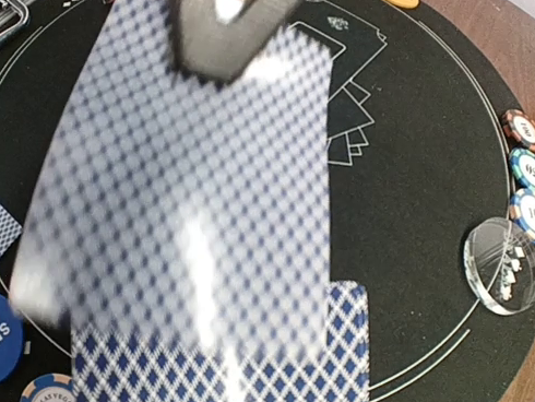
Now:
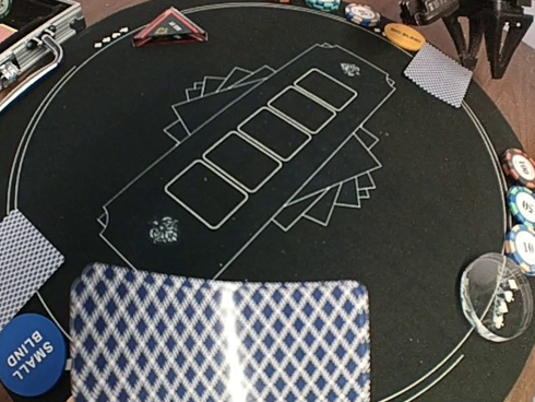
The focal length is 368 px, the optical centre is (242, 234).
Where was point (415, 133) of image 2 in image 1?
[409, 89]
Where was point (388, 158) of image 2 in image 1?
[381, 114]
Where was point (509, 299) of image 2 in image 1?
[516, 269]
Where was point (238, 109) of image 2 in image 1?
hidden
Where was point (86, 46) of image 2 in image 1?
[55, 6]
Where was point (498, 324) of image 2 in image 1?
[506, 296]
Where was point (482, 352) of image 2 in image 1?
[488, 326]
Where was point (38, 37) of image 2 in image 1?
out of view
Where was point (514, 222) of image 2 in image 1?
[518, 186]
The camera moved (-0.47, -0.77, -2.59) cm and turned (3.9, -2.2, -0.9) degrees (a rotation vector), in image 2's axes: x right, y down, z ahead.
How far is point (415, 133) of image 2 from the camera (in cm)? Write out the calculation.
Same point in image 1: (409, 89)
Lens distortion: too large to triangulate
Depth ≈ 26.7 cm
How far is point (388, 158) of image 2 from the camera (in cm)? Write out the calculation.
Same point in image 1: (381, 114)
Lens distortion: too large to triangulate
Depth ≈ 25.3 cm
